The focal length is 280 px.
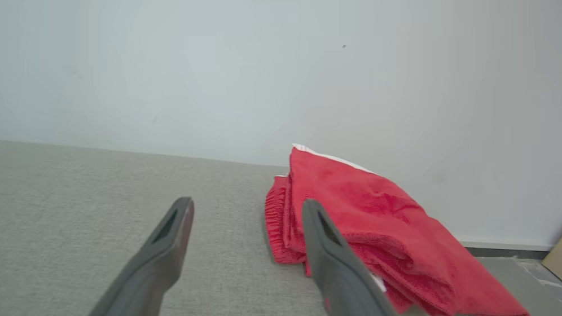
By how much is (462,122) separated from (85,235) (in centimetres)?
76.5

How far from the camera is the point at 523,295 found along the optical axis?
31.60 inches

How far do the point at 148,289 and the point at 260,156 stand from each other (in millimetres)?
583

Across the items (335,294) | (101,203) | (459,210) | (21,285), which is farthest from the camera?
(459,210)

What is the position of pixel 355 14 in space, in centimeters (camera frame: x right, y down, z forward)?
(14.0, -27.1, 54.6)

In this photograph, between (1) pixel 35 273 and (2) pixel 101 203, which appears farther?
(2) pixel 101 203

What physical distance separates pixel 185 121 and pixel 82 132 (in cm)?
22.7

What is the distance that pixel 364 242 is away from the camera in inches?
8.66

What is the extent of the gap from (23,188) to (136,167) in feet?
0.40

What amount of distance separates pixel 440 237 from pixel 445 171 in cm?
49.3

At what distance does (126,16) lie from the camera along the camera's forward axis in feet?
1.59

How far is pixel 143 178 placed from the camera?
323mm

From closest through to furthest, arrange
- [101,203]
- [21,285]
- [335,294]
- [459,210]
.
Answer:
[335,294]
[21,285]
[101,203]
[459,210]

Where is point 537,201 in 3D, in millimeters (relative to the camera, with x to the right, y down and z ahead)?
(729, 123, 841)

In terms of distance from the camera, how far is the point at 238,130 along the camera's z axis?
612mm

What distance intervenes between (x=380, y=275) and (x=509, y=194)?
80.7cm

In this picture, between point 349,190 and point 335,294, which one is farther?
point 349,190

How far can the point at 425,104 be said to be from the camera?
651 millimetres

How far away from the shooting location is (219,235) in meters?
0.26

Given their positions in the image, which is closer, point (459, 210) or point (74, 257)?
point (74, 257)

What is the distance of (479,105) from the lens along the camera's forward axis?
673 millimetres

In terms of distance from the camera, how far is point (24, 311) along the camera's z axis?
0.16 m

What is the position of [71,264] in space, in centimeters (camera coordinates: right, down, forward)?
(-16.3, 8.3, 19.5)
